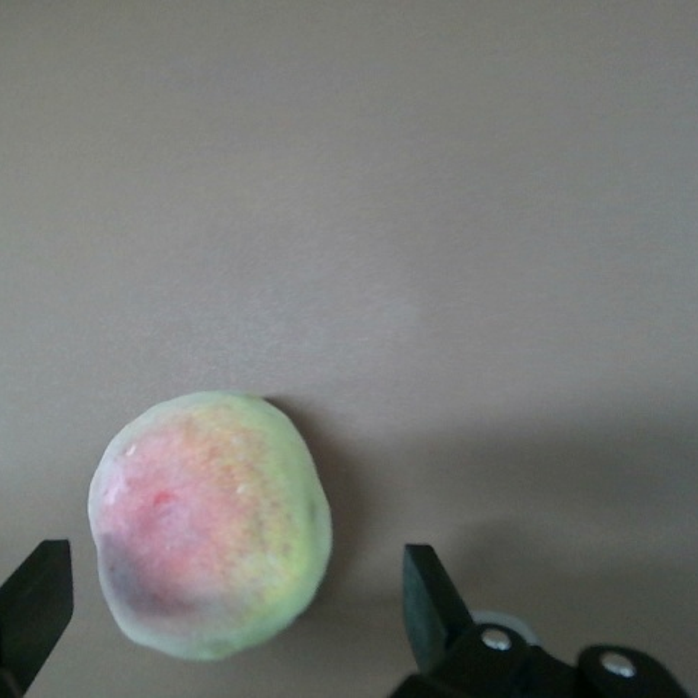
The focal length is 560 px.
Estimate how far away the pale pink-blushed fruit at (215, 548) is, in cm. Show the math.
Real size ≈ 7.2 cm
Edges: (166, 402), (248, 646)
Size in pixels = √((248 − 166)² + (646 − 402)²) = 257 px
Distance from the camera = focal length × real size / size in pixels = 560 × 7.2 / 257 = 15.7 cm
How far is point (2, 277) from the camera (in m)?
0.253
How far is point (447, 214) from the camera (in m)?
0.203
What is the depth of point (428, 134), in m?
0.207
